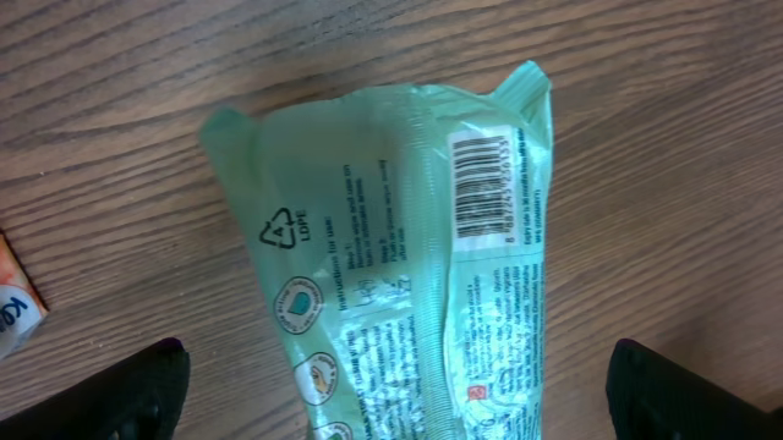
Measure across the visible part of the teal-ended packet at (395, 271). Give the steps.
Physical span ≈ 6.7 cm
Edges: (265, 292), (544, 248)
Apparent span = √((544 − 265)² + (292 − 248)²) = 282 px
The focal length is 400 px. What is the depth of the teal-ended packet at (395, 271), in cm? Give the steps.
Distance = focal length × physical span / apparent span = 400 × 6.7 / 282 = 9.5 cm
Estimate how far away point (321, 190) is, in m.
0.086
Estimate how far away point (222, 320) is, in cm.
20.1
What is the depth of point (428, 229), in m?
0.091
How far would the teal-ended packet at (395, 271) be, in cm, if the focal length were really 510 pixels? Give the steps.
Distance = focal length × physical span / apparent span = 510 × 6.7 / 282 = 12.1 cm
